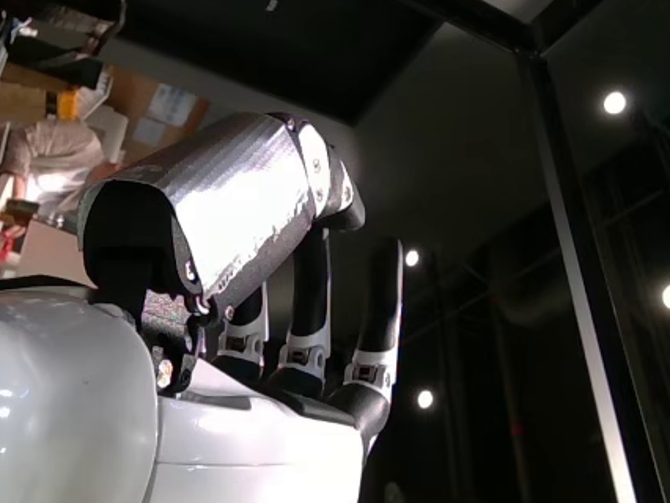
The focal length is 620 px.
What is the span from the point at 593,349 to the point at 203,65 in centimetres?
311.3

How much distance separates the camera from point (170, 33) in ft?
10.879

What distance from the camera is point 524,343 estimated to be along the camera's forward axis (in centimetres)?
436.5

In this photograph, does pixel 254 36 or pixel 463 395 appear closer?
pixel 254 36

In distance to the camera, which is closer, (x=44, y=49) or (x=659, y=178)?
(x=44, y=49)

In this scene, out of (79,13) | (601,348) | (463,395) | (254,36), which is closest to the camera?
(601,348)

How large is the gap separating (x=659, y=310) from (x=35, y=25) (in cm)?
345.4

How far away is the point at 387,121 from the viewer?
3.743 m

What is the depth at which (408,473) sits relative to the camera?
5.103 metres

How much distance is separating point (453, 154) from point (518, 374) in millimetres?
1579

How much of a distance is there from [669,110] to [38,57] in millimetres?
3374

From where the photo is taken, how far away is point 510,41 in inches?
38.63

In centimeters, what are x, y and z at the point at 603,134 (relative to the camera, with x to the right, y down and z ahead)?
(161.8, -71.4, 383.9)

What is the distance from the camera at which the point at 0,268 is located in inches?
70.81

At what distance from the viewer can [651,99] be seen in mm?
3594

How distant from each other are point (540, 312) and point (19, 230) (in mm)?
3415

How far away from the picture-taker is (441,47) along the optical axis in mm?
3261

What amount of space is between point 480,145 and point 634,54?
0.948m

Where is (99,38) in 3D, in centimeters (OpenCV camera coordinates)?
(-72.6, -65.7, 182.4)

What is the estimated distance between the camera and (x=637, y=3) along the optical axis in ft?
10.116

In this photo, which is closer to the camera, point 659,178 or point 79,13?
point 79,13

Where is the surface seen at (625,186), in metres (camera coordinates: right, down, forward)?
(1.785, -0.408, 3.944)

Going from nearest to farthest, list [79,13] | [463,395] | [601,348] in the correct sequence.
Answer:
[601,348], [79,13], [463,395]
